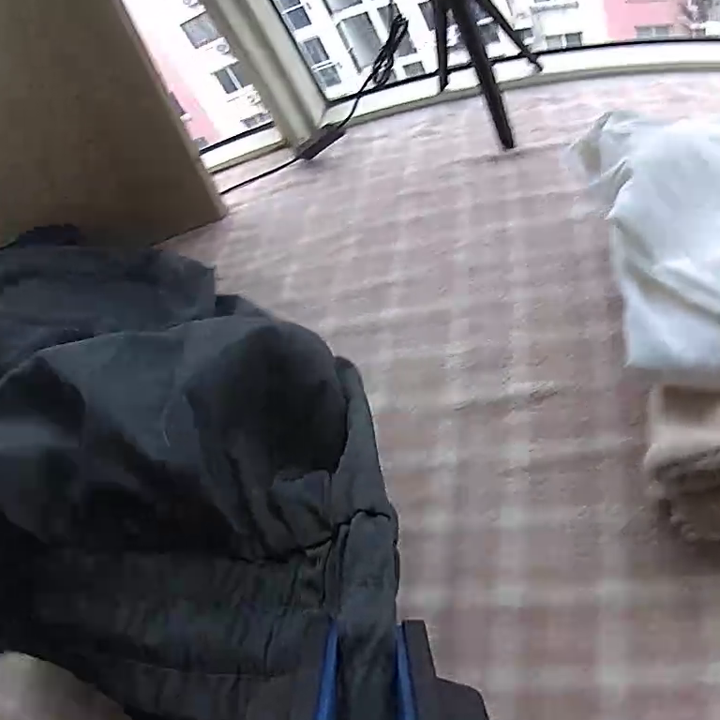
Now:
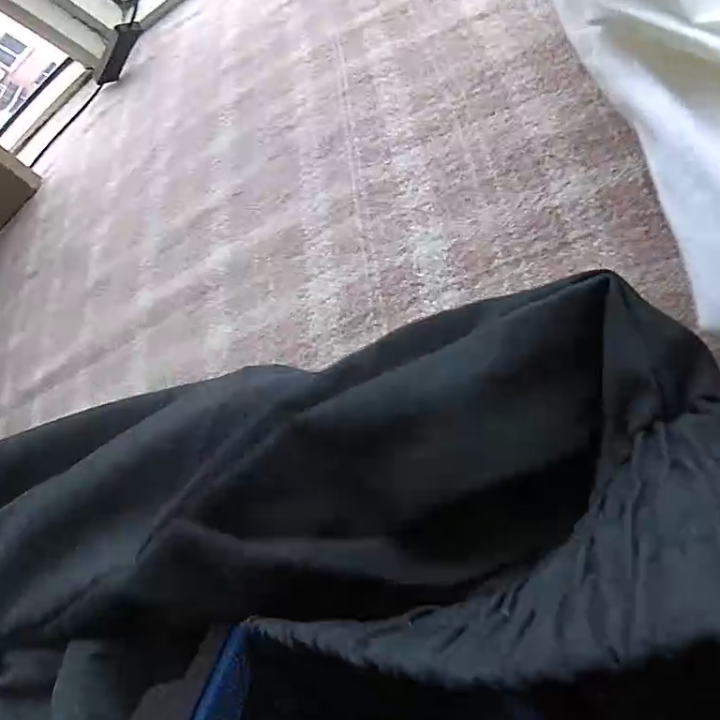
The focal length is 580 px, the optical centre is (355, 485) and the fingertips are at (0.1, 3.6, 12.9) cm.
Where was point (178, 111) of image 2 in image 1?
[367, 210]
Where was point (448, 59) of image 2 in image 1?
[555, 242]
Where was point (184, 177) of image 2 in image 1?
[369, 257]
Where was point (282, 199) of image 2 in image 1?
[443, 291]
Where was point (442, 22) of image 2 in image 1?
[556, 216]
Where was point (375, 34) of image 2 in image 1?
[514, 210]
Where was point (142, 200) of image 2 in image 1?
[333, 260]
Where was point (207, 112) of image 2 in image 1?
[389, 221]
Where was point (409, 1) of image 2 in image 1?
[539, 195]
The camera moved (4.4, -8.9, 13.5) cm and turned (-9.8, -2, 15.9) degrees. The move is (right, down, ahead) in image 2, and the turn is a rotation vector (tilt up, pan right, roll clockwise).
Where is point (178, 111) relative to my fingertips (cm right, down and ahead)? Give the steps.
In image 1: (367, 210)
Lens distortion: too large to triangulate
Depth ~ 21.9 cm
Right of the camera ~ -8.2 cm
Down from the camera ~ -17.4 cm
From the fingertips = (right, down, depth) - fingertips = (-8.2, -17.4, 21.9) - (0.1, 3.6, 12.9) = (-8.3, -21.0, 9.0) cm
Would the fingertips close on that exact spot? no
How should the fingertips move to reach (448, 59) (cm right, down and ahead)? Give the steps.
In image 1: (555, 242)
Lens distortion: too large to triangulate
Depth ~ 13.8 cm
Right of the camera ~ 2.8 cm
Down from the camera ~ -12.8 cm
From the fingertips = (right, down, depth) - fingertips = (2.8, -12.8, 13.8) - (0.1, 3.6, 12.9) = (2.7, -16.4, 0.9) cm
Would the fingertips close on that exact spot? no
